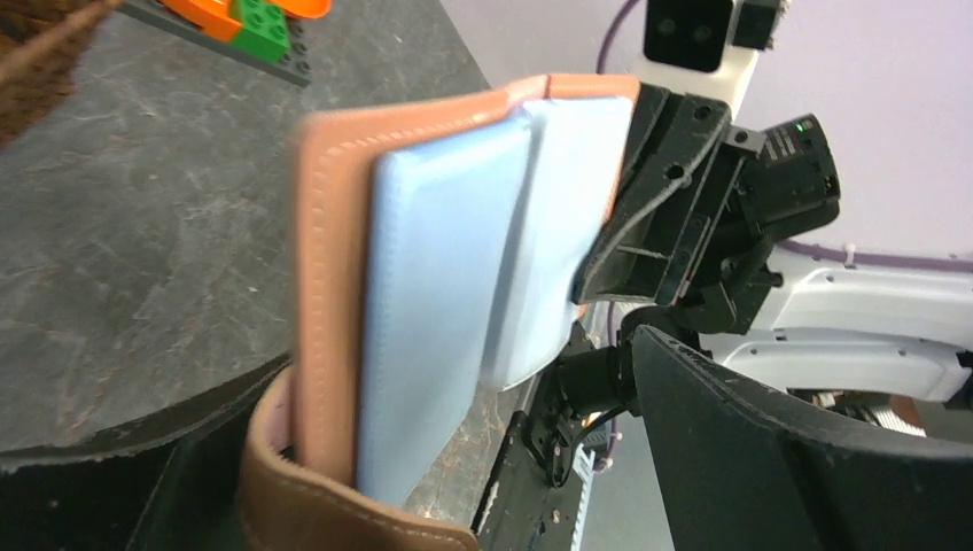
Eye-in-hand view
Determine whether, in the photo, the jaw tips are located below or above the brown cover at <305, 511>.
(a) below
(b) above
b

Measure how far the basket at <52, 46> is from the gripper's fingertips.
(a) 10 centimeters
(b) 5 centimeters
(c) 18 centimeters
c

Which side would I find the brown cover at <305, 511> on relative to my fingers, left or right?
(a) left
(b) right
a

